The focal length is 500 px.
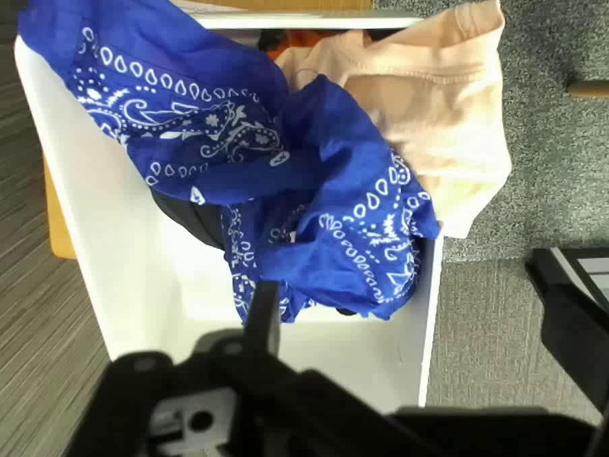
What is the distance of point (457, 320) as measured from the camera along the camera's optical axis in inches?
54.45

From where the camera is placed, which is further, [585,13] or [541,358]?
[541,358]

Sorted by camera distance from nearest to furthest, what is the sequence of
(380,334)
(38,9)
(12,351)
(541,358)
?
1. (38,9)
2. (380,334)
3. (12,351)
4. (541,358)

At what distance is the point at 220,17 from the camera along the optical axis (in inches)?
12.42

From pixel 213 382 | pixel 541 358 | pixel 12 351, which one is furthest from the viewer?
pixel 541 358

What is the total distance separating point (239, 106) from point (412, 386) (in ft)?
1.002

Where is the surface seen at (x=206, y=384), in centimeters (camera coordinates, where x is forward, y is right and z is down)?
(11.1, -2.2, 3.5)

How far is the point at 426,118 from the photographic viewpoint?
0.991ft

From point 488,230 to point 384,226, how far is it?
1.038 meters

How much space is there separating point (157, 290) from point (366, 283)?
12.19 inches

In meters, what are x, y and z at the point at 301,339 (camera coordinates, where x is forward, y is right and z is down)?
(0.612, -0.004, 0.136)

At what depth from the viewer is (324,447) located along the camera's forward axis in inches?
3.17

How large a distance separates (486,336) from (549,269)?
312mm

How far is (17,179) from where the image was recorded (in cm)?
64.6

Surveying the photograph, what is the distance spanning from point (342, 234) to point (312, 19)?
0.437 ft

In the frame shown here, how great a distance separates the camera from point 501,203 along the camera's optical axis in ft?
3.958

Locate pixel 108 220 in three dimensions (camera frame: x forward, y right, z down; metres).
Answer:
(0.453, -0.176, -0.008)

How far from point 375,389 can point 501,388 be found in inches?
44.16

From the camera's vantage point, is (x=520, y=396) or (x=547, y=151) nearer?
(x=547, y=151)

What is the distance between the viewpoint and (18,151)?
64.8 cm

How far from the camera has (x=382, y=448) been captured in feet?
0.248

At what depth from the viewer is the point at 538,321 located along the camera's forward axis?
1352 millimetres

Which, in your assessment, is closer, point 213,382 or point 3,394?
point 213,382
